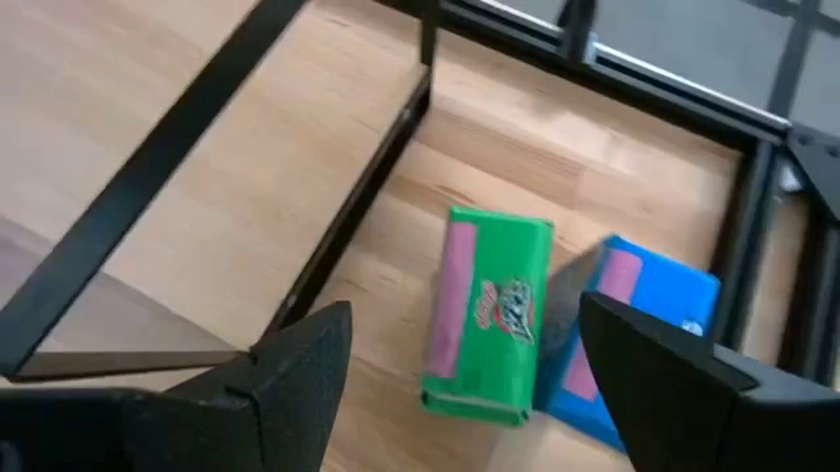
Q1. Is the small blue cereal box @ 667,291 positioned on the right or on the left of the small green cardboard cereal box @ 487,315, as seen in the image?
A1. right

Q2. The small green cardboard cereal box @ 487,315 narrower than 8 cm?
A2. yes

